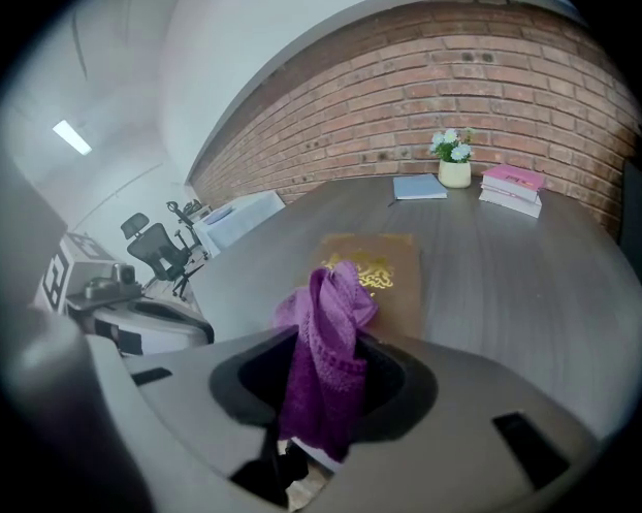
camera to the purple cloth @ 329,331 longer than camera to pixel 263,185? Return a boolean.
false
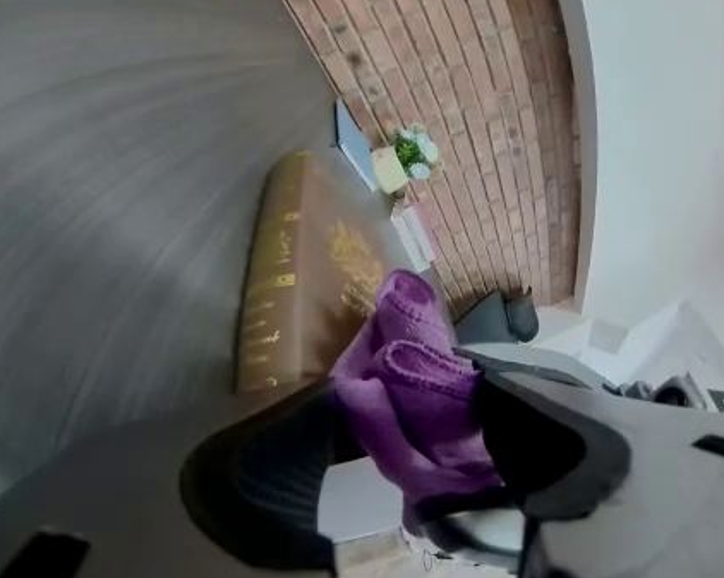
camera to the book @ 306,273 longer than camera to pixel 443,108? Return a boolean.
false
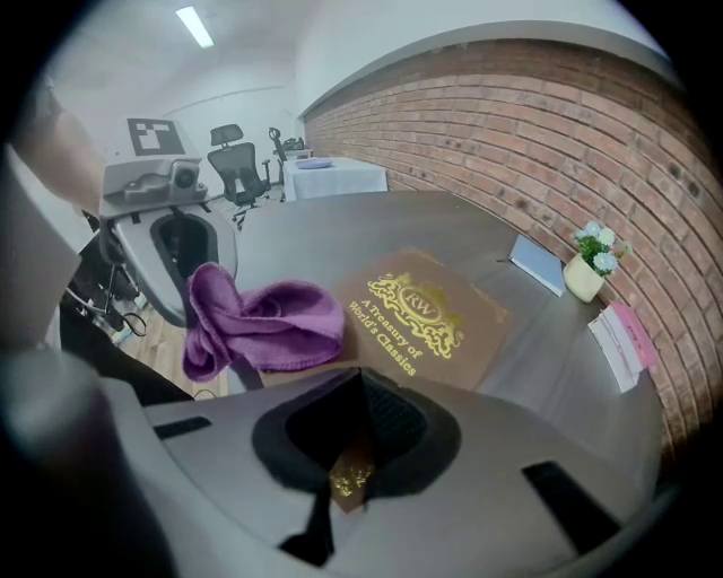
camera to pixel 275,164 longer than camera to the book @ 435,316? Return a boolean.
true
